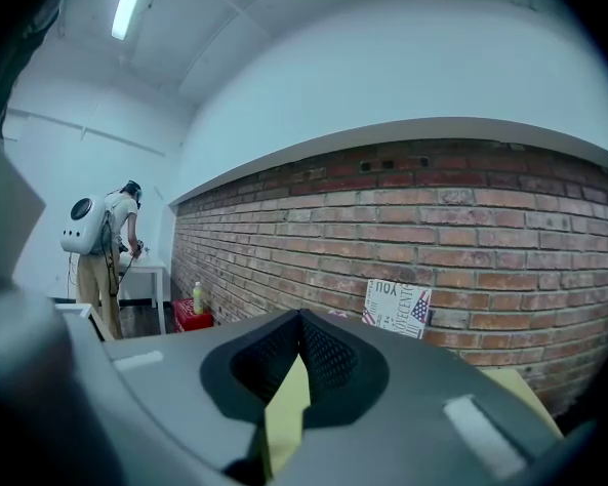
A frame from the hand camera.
Range to the surface at (365, 144)?
(A) 0.435 m
(B) 0.263 m
(A) 0.435 m
Camera distance of the surface at (210, 148)?
(A) 3.257 m
(B) 1.731 m
(C) 0.489 m
(D) 0.920 m
(D) 0.920 m
Am I right that the surface at (284, 285) is closer to the camera than the surface at (357, 199), or not?
(A) No
(B) Yes
(A) No
Tell me how far into the scene the surface at (199, 147) sits, measured from the camera.
(A) 1.100 m
(B) 1.758 m
(A) 1.100 m
distance the surface at (284, 285) and the surface at (365, 144)
(A) 0.601 m
(B) 0.320 m
(A) 0.601 m
Which is the more distant of the surface at (198, 230) and the surface at (231, 269)?
(A) the surface at (198, 230)
(B) the surface at (231, 269)
(A) the surface at (198, 230)
